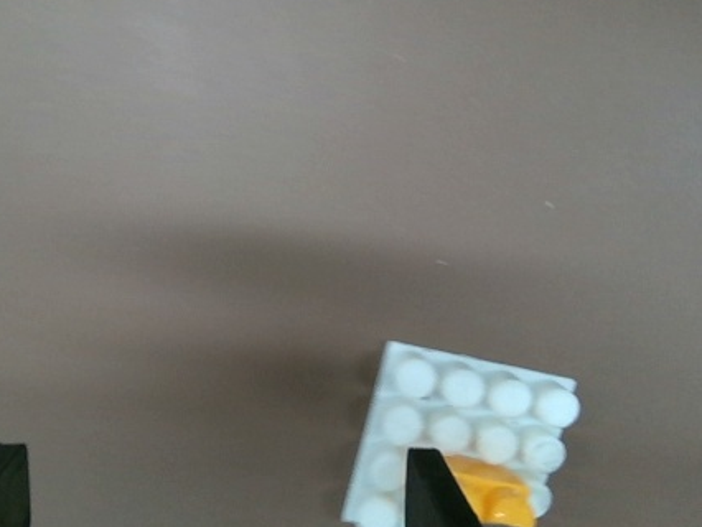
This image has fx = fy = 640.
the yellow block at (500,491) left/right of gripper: Right.
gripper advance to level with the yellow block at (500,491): 208 mm.
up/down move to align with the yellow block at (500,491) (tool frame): Down 120 mm.
